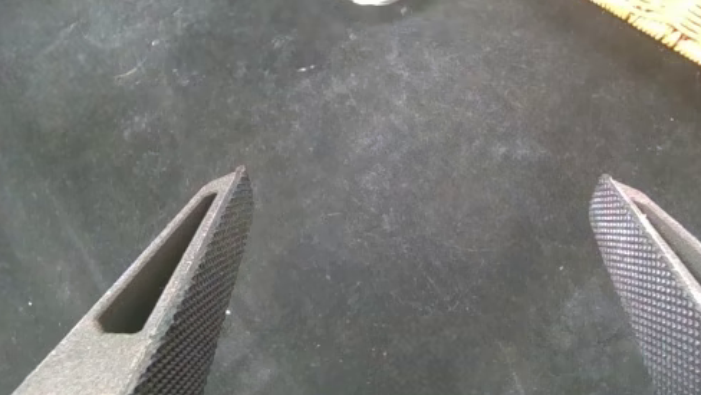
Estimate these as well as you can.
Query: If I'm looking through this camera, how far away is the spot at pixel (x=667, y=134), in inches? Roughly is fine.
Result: 9 inches
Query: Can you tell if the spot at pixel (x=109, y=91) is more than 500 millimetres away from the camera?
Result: nope
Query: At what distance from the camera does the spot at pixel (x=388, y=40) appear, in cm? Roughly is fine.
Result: 29 centimetres
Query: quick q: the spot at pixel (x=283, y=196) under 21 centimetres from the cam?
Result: nope
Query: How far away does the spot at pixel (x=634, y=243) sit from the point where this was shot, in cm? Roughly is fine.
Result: 10 centimetres
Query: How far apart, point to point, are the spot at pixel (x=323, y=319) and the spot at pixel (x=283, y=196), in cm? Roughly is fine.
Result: 7 centimetres
